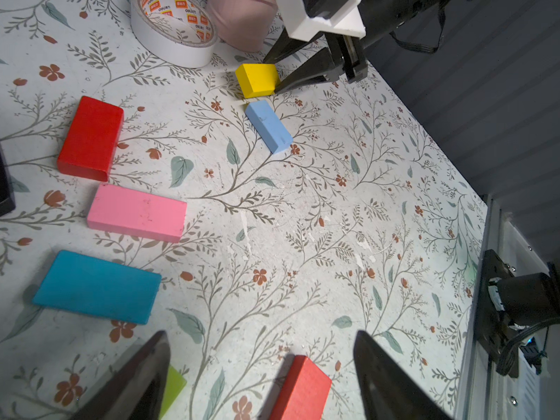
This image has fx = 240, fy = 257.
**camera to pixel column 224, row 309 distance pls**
The depth of pixel column 224, row 309 is 17.9 centimetres.

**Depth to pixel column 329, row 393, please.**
The depth of pixel column 329, row 393 is 19.8 centimetres.

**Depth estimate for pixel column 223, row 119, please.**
Pixel column 223, row 119 appears at a camera distance of 25.9 centimetres.

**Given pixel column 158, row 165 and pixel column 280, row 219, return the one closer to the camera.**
Between pixel column 280, row 219 and pixel column 158, row 165, the nearer to the camera turns out to be pixel column 158, row 165.

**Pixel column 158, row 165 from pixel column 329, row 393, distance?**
Pixel column 158, row 165 and pixel column 329, row 393 are 23.1 centimetres apart.

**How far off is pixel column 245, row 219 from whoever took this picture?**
The photo places pixel column 245, row 219 at a depth of 22.2 centimetres.

